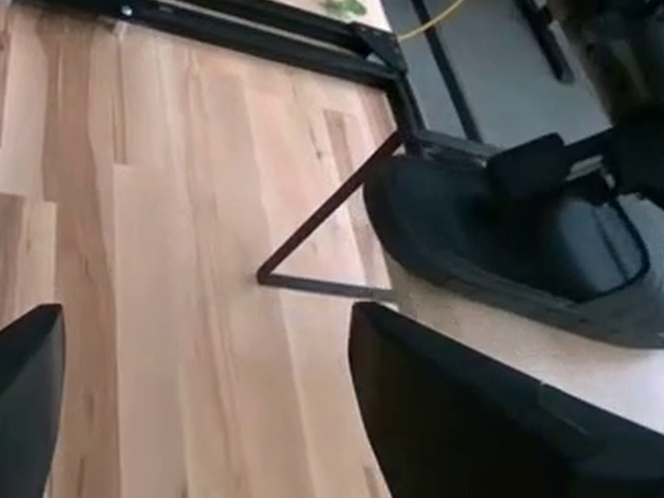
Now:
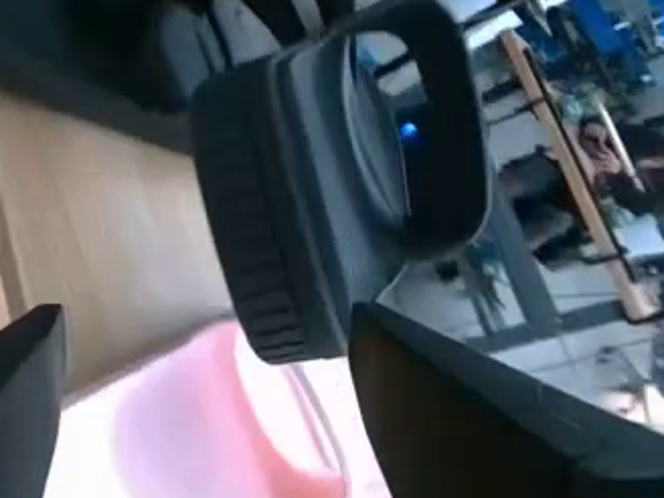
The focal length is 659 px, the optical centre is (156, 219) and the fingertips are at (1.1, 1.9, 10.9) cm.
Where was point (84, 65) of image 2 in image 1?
[495, 261]
